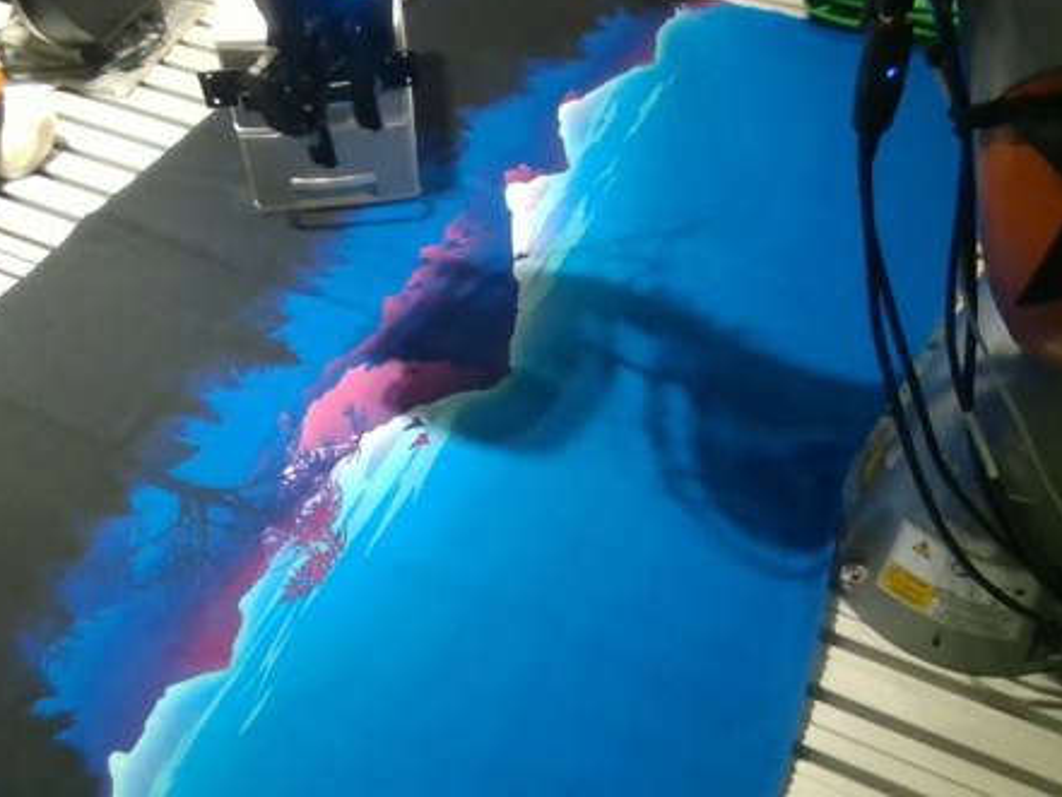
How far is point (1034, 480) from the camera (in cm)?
64.7
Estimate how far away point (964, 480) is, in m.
0.674
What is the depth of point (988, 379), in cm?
66.7
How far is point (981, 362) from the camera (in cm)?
67.2
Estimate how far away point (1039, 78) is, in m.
0.478
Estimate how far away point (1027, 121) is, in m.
0.487
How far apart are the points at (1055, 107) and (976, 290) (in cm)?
11.1
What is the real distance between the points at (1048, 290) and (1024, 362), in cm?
4.8
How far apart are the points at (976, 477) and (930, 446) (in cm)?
3.5
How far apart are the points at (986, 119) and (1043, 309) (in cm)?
9.1
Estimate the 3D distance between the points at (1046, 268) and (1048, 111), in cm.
7.0
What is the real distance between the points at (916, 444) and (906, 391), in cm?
3.8
